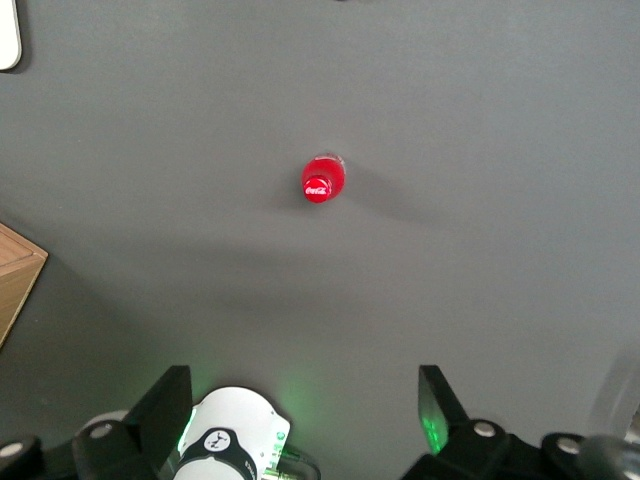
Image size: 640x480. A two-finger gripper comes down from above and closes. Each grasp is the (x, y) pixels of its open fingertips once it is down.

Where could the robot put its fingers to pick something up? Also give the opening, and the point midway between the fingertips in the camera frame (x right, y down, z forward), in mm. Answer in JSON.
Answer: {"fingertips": [[296, 168], [341, 191]], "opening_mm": 54, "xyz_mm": [-6, -64, 409]}

